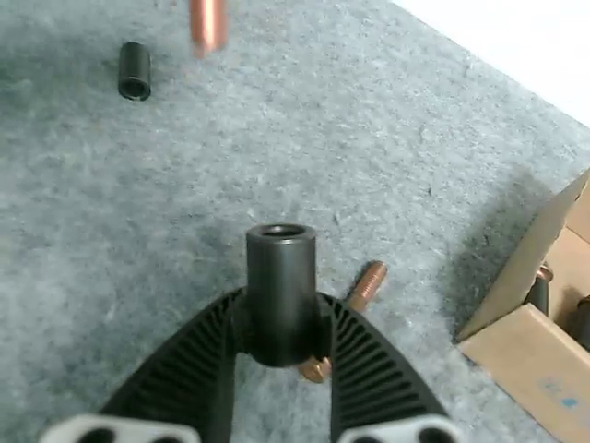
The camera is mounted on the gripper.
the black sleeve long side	4 cm
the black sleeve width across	2 cm
